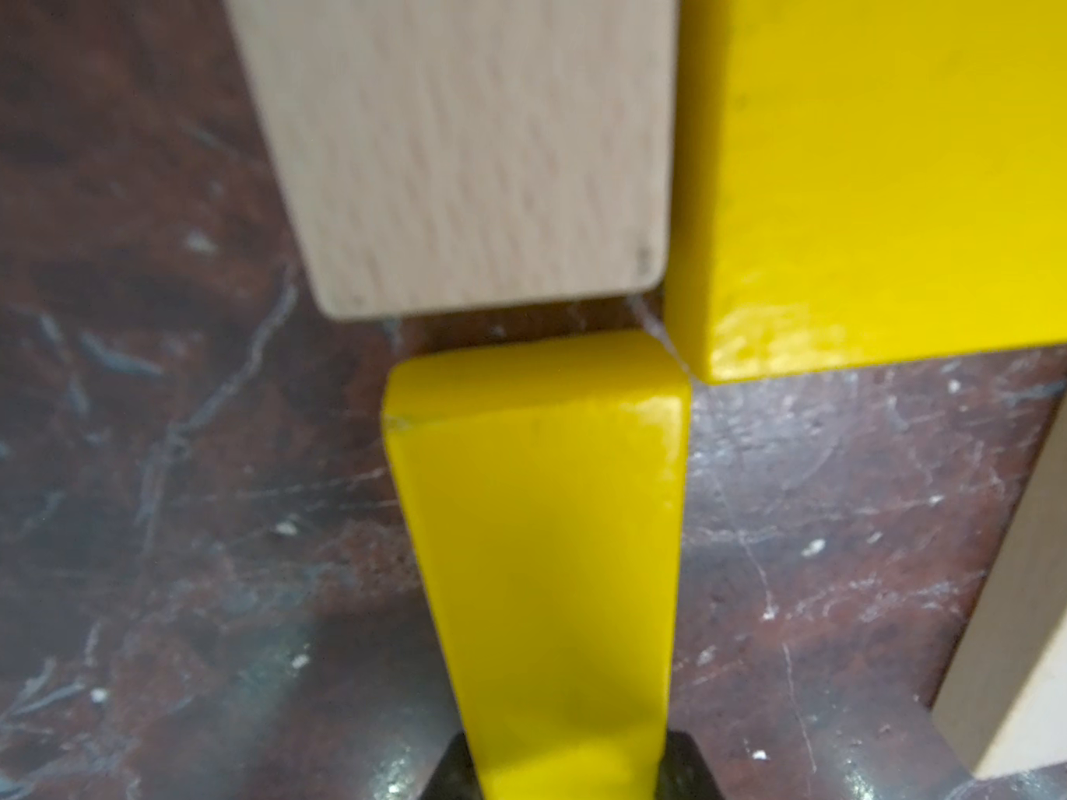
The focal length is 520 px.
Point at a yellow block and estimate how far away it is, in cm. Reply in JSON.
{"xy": [533, 436], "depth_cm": 5.3}
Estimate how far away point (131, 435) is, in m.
0.061
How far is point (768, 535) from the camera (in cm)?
8.3
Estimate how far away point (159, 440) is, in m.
0.062
